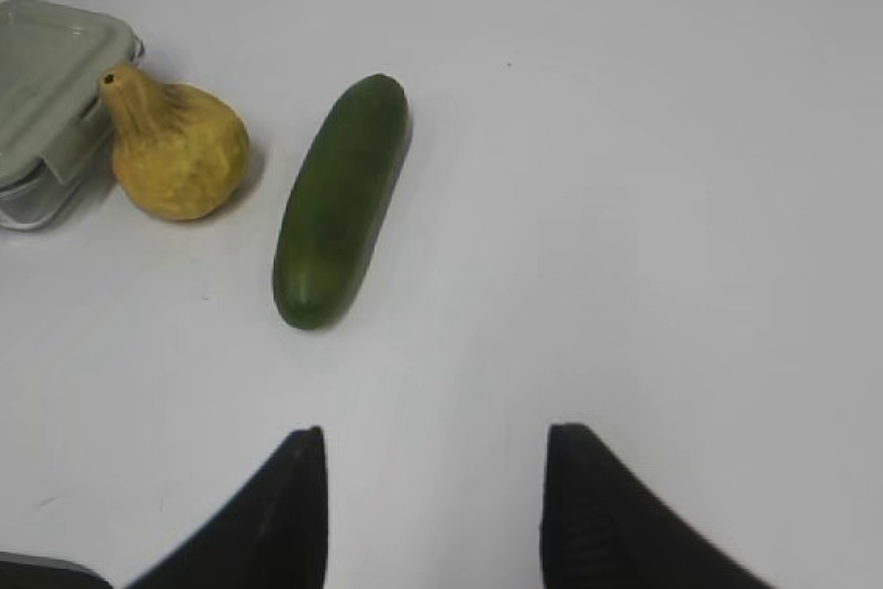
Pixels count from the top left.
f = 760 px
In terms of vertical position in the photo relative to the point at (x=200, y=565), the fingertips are further up.
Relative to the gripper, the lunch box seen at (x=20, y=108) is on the left.
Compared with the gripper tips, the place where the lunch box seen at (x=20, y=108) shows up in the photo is higher.
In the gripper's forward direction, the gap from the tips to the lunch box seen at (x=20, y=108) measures 12 inches.
